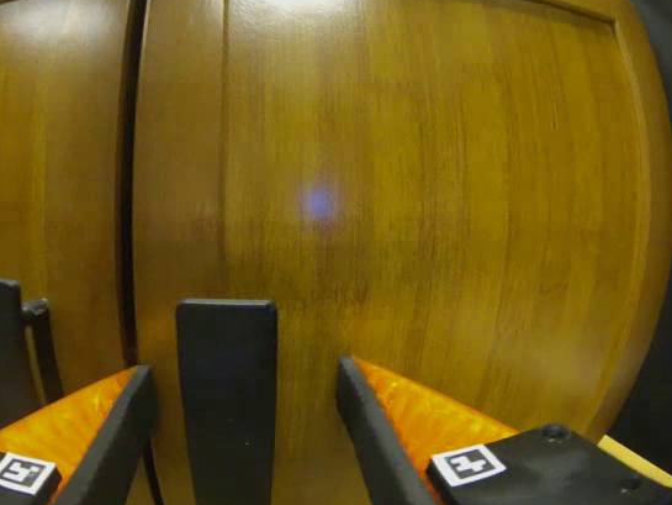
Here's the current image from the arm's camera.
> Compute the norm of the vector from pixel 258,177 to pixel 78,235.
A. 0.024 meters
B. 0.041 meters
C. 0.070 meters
C.
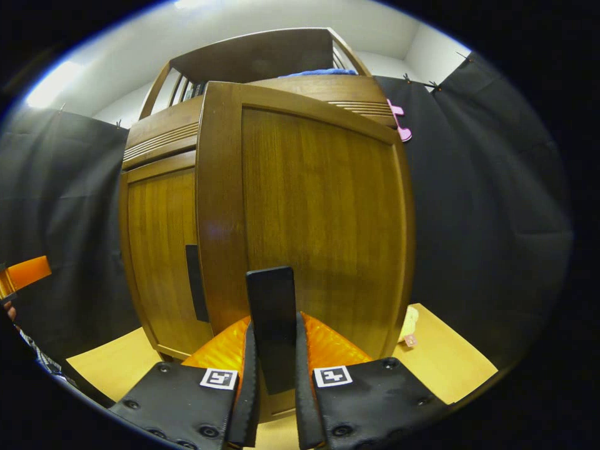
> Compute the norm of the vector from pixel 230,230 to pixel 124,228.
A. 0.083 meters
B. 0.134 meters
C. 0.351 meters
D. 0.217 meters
C.
